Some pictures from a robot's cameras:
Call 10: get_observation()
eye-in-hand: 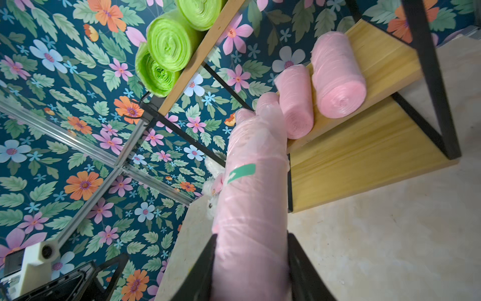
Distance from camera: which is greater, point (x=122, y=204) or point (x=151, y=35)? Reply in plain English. The more distant is point (x=122, y=204).
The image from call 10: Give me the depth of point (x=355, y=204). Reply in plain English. Approximately 31.0 cm.
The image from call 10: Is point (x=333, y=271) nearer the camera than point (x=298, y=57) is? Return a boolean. true
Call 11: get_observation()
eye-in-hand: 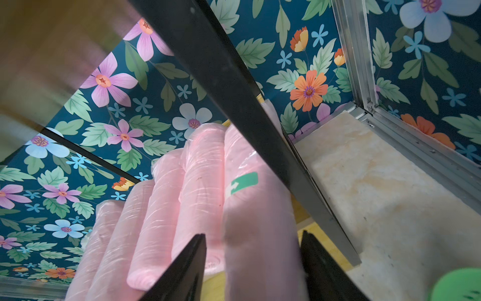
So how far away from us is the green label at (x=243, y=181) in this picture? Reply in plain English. The camera is 10.3 cm from the green label at (x=243, y=181).
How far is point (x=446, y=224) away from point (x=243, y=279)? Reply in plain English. It's about 26.8 cm.
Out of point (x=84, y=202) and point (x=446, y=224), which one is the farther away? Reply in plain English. I think point (x=84, y=202).
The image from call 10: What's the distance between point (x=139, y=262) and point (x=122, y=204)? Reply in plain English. ~25.2 cm
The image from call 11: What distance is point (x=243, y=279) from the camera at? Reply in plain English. The depth is 7.7 cm.
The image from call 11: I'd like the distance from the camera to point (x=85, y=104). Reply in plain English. 31.6 cm, roughly.
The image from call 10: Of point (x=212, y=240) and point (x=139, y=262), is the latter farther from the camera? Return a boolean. true
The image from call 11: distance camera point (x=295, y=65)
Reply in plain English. It's 34.5 cm away.
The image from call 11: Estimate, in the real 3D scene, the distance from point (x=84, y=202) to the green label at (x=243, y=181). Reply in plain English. Around 56.5 cm, point to point.
